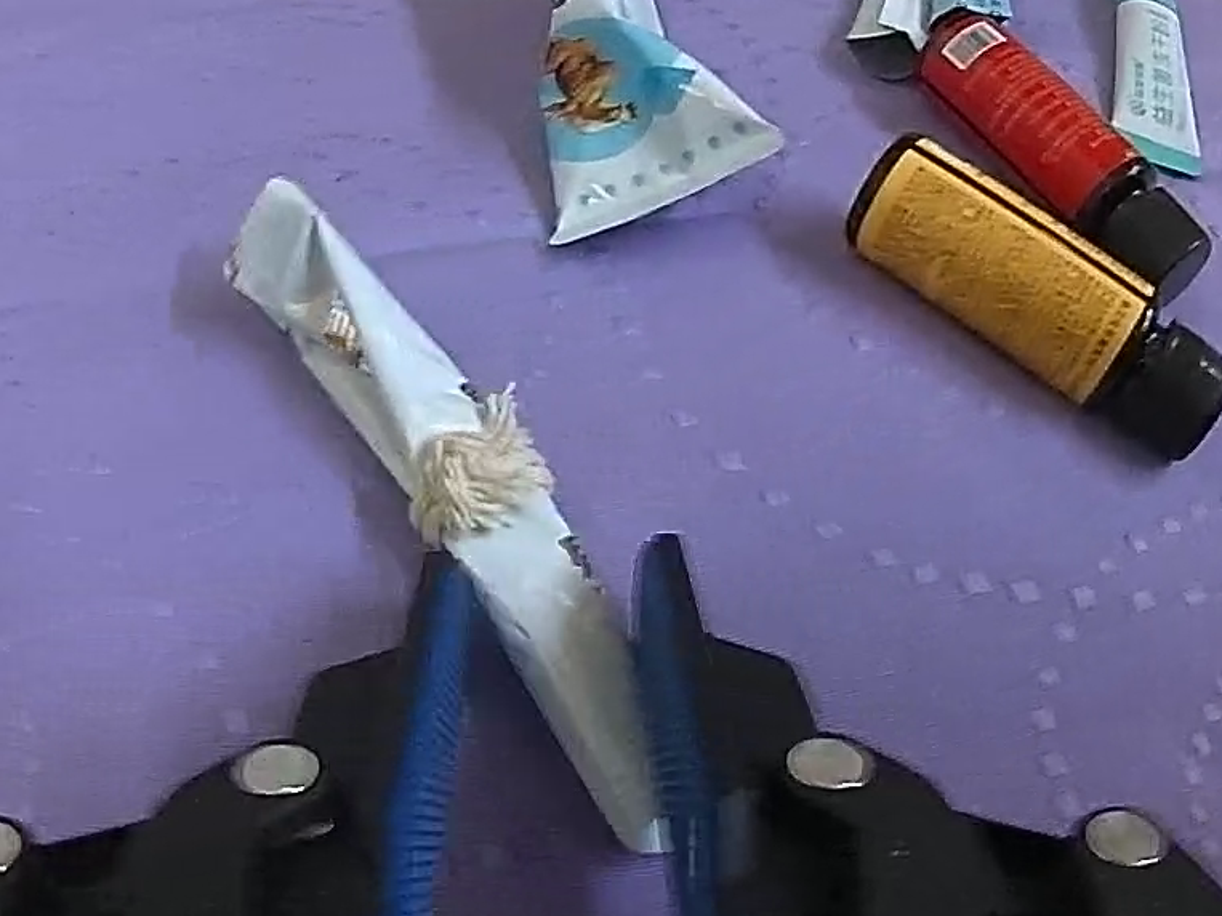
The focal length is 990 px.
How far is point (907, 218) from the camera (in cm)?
15.2
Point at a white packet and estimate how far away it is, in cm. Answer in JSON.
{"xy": [476, 487], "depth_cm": 12.5}
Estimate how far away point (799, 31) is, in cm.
21.7
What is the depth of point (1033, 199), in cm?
17.4
